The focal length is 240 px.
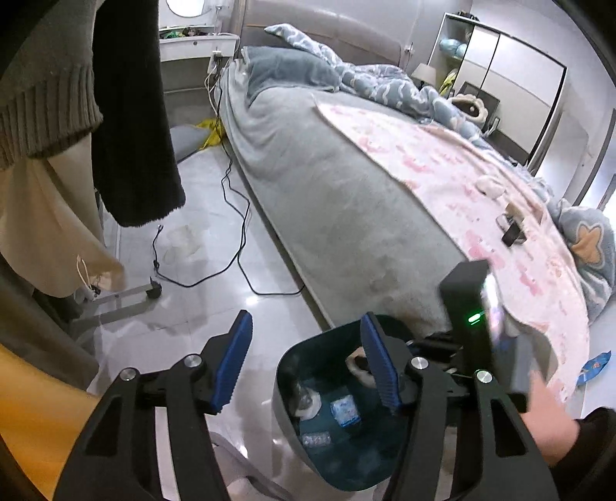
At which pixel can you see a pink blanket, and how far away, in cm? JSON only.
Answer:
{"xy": [481, 200], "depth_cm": 35.5}

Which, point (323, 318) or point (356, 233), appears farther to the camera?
point (323, 318)

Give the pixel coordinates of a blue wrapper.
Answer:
(595, 366)

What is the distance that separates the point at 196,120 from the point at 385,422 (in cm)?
187.1

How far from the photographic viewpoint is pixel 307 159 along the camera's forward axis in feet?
1.63

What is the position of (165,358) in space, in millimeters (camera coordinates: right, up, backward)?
(-337, -247, -457)

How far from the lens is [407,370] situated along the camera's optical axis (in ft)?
0.24

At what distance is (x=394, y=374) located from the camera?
0.237ft

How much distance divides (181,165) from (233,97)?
418 mm

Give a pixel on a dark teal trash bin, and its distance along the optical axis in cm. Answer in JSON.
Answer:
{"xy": [293, 358], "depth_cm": 29.5}

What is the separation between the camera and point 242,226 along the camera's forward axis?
80.2 cm

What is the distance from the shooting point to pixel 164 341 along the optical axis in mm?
485

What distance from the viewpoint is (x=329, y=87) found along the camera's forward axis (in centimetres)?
77.6

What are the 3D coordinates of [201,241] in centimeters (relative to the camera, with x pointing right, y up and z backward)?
(-34.3, 4.7, -72.2)

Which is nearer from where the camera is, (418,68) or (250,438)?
(250,438)

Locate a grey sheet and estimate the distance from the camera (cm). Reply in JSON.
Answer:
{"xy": [327, 185], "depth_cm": 44.3}

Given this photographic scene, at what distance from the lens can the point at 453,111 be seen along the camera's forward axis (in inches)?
25.62

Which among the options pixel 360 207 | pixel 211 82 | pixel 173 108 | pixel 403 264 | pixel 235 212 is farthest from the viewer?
pixel 173 108

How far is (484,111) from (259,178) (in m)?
2.06

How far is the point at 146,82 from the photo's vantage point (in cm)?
20.8

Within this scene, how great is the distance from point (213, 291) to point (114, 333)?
0.32 metres
